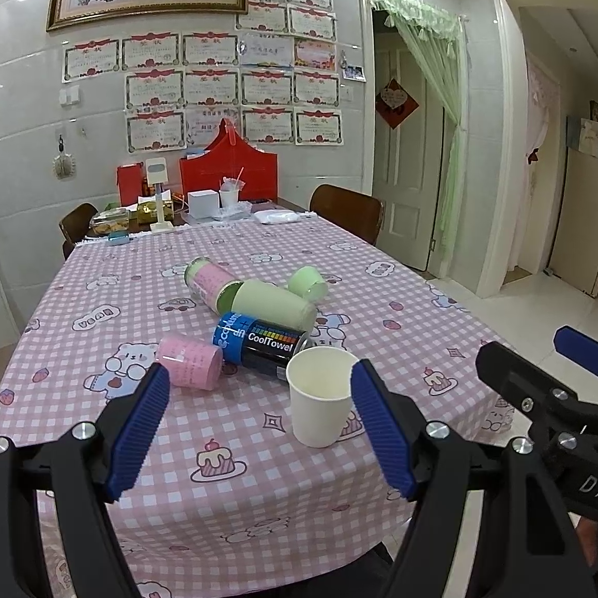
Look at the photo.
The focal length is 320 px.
[request] Which side of the photo is the pink cup seen at (190, 363) not on, right or left?
Options: right | left
[reply] right
[request] A vertical line starts at the photo's centre and slides sideways. To reach a side edge without ever crossing the pink cup seen at (190, 363), which way should it slide, right or left?
Options: right | left
[reply] right
